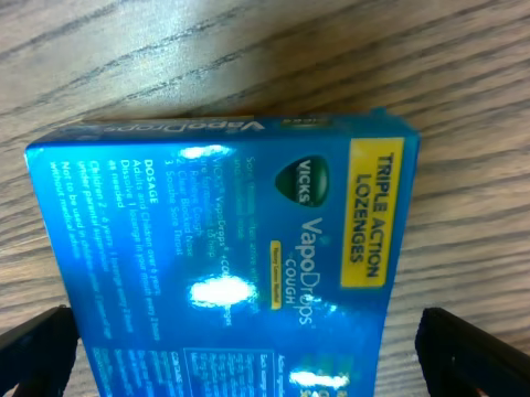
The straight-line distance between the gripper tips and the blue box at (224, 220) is 3.4 centimeters.
